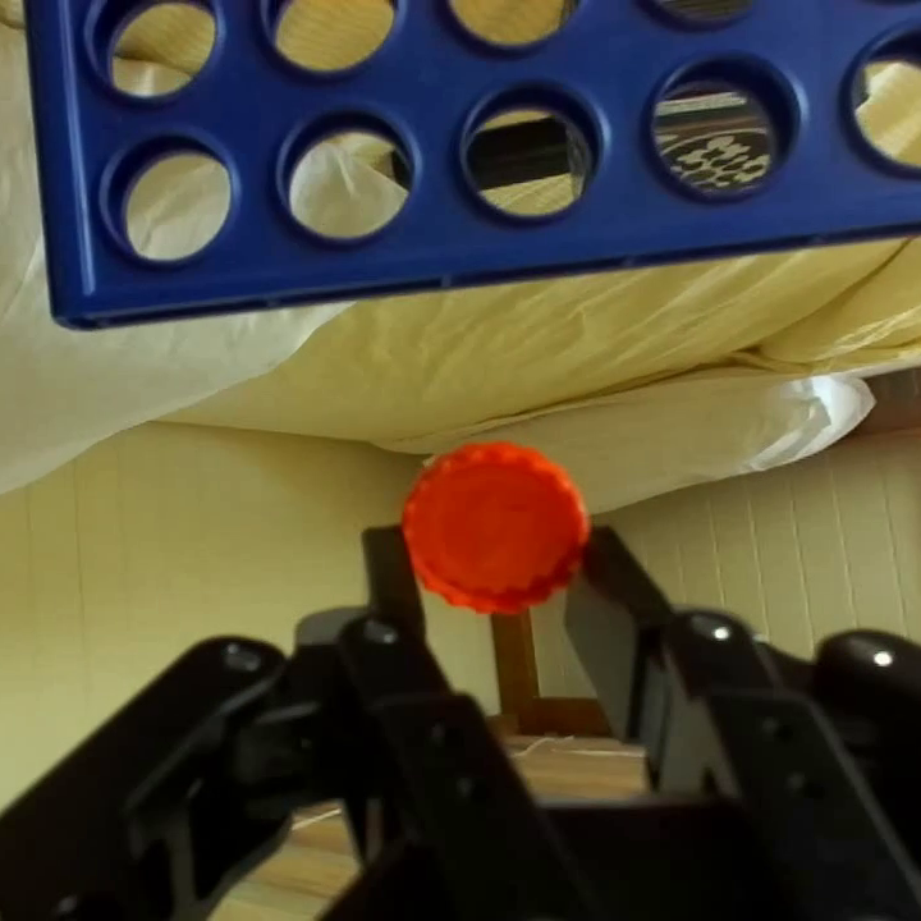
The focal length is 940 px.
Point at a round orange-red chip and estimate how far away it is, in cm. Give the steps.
Location: (495, 522)
Opposite edges: (455, 450), (532, 604)
Apparent size = sqrt((532 - 455)**2 + (604 - 450)**2) = 172 px
Real size ~ 2.9 cm
Depth = focal length * real size / apparent size = 940 * 2.9 / 172 = 15.8 cm
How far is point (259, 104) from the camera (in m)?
0.182
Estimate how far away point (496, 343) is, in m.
1.213
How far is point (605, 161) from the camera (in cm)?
17.4
